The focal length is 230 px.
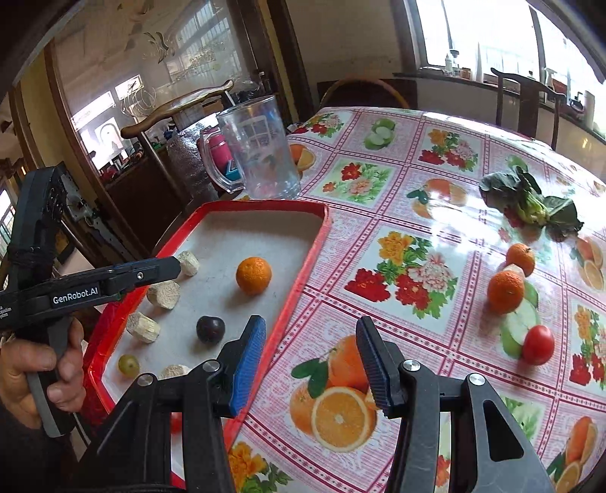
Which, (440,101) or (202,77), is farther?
(202,77)

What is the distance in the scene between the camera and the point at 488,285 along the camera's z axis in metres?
0.155

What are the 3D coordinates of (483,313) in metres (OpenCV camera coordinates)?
(0.150, 0.044, 0.155)

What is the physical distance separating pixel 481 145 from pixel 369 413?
406mm

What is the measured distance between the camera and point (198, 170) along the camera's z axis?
63.8cm

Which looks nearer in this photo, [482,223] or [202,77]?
[482,223]

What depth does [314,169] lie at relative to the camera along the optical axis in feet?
1.192

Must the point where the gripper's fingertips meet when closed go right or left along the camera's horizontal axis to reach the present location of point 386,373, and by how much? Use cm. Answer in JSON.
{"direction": "right", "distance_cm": 2.7}

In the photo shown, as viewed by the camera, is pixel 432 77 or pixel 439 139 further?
pixel 432 77

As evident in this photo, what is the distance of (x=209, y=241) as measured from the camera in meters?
0.299

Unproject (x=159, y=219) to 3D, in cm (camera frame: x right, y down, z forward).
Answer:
(-78.8, -22.0, 103.6)

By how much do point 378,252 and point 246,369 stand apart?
0.591 ft

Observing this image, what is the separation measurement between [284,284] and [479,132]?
410mm

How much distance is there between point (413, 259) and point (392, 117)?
11.93 inches

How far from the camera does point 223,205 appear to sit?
31.4 cm

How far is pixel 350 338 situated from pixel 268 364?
67 millimetres

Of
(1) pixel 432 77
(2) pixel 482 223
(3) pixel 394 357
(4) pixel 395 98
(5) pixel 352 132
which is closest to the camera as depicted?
(3) pixel 394 357

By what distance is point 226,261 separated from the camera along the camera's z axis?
26.4 cm

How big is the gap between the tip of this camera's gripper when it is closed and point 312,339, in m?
0.059

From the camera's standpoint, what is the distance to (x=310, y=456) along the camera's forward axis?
11.8 centimetres

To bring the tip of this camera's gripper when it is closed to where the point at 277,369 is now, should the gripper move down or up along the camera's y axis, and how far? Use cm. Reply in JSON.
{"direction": "down", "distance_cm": 4.9}

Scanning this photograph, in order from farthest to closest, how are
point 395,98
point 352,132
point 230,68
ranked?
point 230,68 > point 395,98 > point 352,132

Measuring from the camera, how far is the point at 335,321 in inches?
7.42

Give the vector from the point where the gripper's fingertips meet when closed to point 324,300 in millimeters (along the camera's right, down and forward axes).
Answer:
(13, -1, 75)

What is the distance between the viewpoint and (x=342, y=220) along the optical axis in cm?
27.2

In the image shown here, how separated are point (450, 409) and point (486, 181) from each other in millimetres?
318

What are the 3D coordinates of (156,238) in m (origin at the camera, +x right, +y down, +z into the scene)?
(-0.829, -0.123, 1.067)
